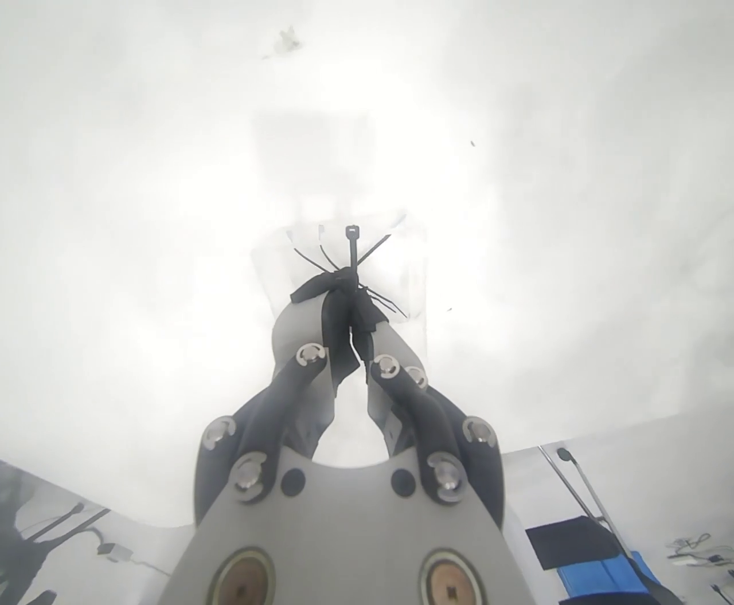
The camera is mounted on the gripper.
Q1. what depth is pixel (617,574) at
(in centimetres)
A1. about 118.6 centimetres

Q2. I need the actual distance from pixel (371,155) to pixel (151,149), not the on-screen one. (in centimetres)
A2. about 12.7 centimetres

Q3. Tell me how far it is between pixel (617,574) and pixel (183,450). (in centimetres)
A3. about 200.8 centimetres

